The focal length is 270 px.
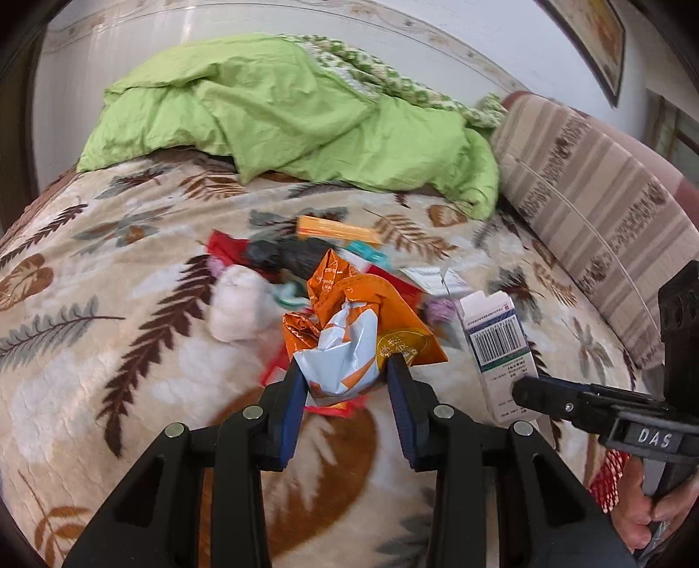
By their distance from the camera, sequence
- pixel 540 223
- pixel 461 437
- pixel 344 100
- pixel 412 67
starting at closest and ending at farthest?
pixel 461 437 < pixel 344 100 < pixel 540 223 < pixel 412 67

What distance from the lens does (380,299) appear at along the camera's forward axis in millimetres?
119

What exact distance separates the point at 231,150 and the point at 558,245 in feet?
2.550

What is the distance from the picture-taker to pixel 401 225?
1.478 feet

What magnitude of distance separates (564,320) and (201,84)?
2.556ft

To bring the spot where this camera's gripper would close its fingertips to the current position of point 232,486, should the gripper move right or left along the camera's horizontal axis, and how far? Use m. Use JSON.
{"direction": "left", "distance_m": 0.027}

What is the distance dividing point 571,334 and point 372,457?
0.396 metres

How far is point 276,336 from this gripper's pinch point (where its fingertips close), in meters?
0.107

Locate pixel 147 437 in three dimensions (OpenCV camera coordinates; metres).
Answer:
(-0.131, 0.095, 0.118)

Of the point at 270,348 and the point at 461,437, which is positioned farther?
the point at 270,348

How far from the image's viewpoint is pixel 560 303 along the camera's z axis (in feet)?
1.328

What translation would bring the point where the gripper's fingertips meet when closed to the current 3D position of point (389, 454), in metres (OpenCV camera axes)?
(0.028, 0.078, 0.030)

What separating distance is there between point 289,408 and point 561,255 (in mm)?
748

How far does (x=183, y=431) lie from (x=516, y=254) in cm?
61.0

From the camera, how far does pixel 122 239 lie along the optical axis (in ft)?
0.793

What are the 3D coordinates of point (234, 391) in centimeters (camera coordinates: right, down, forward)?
(-8.1, 7.1, 16.9)

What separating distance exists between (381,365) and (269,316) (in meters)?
0.114

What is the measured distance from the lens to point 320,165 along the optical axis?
1.688 feet

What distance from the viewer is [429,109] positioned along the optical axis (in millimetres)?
606

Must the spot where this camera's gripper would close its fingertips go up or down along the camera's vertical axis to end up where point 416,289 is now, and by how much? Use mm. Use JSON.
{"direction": "up", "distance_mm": 36}

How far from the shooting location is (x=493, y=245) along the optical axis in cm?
49.4

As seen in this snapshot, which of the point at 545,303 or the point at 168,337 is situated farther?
the point at 545,303

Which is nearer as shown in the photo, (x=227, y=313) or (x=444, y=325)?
(x=227, y=313)

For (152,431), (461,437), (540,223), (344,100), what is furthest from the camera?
(540,223)

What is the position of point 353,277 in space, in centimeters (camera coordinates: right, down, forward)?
(0.2, -0.6, 12.5)

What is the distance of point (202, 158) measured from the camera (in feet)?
1.463

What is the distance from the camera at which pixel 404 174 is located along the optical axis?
0.560 meters
